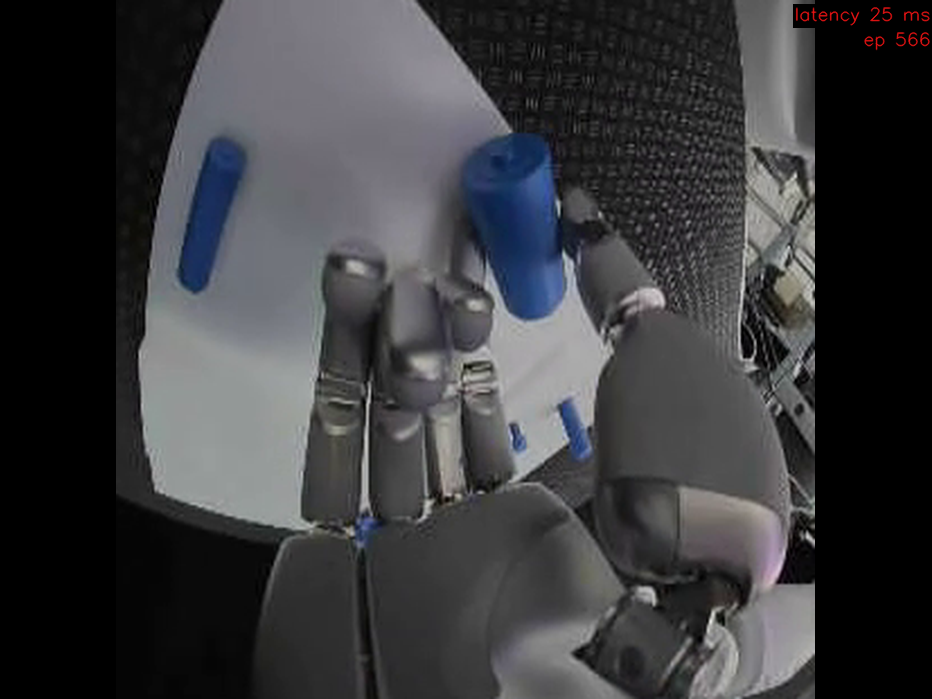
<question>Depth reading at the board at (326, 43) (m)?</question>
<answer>0.074</answer>
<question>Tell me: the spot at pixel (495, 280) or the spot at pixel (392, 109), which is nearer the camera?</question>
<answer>spot at pixel (392, 109)</answer>
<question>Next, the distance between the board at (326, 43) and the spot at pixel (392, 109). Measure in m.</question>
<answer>0.030</answer>
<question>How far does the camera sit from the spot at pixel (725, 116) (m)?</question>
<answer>0.112</answer>
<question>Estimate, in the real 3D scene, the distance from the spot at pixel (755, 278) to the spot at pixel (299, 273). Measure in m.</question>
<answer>1.295</answer>
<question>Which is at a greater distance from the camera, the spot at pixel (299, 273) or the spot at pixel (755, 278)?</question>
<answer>spot at pixel (755, 278)</answer>
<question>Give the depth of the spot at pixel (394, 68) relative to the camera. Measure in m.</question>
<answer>0.085</answer>
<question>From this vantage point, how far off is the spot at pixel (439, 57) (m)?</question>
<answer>0.085</answer>
